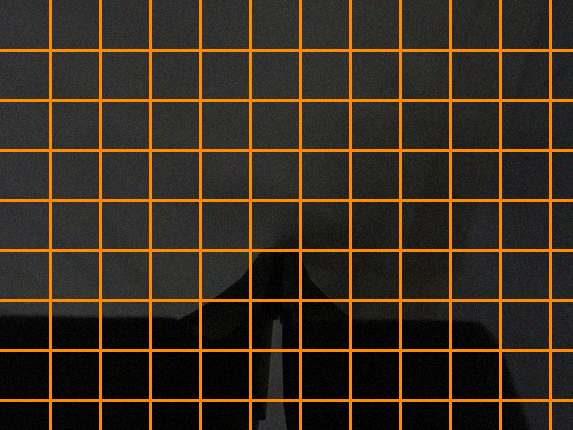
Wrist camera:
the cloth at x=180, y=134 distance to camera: 0.14 meters.
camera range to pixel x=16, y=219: 0.18 meters.
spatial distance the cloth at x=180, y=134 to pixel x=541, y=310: 0.16 meters.
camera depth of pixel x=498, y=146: 0.11 meters.
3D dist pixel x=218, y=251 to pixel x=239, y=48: 0.08 meters.
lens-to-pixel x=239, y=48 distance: 0.12 meters.
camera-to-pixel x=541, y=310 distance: 0.14 meters.
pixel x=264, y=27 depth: 0.11 meters.
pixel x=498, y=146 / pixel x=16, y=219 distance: 0.22 meters.
